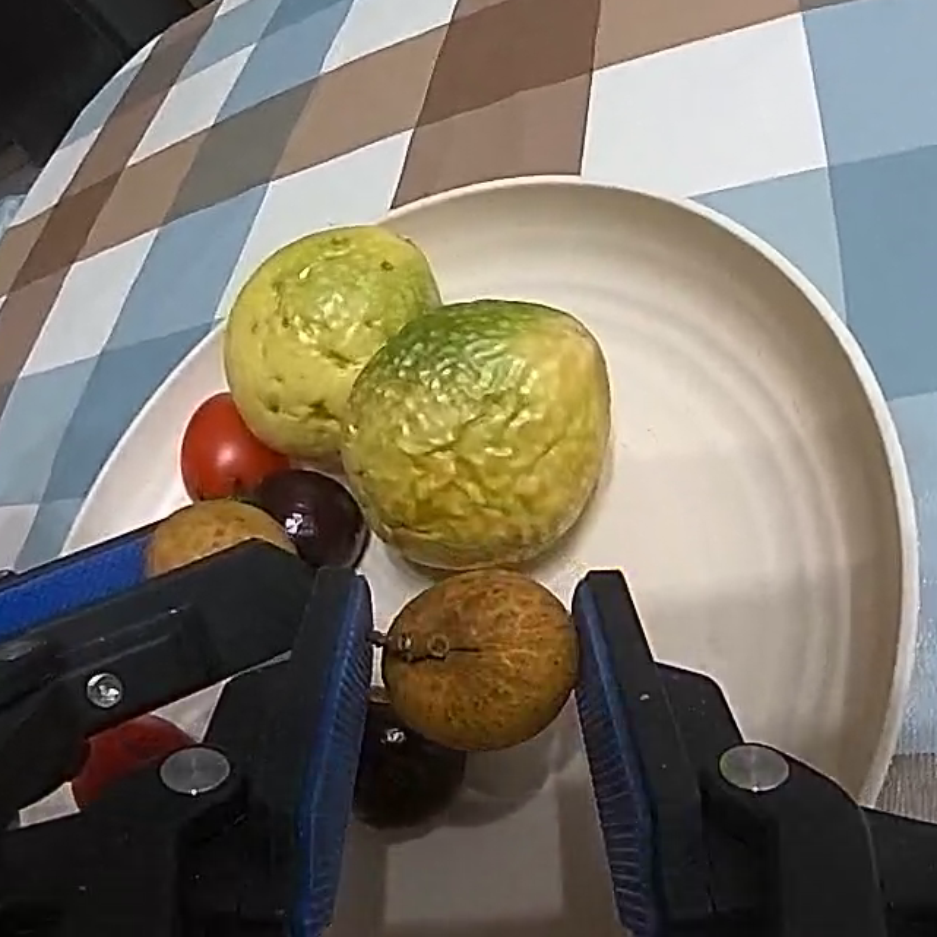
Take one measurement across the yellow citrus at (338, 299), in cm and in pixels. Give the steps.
Actual span ≈ 5.4 cm
Edge pixels: (255, 432), (384, 227)
Apparent span = √((384 - 255)² + (432 - 227)²) = 242 px
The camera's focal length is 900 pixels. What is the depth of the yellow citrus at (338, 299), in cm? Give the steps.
Distance from the camera = focal length · actual span / apparent span = 900 · 5.4 / 242 = 20.1 cm
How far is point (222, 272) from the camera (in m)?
0.33
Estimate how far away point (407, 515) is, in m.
0.16
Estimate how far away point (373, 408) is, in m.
0.16
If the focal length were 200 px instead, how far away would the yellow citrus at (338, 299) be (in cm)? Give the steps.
Distance from the camera = focal length · actual span / apparent span = 200 · 5.4 / 242 = 4.5 cm
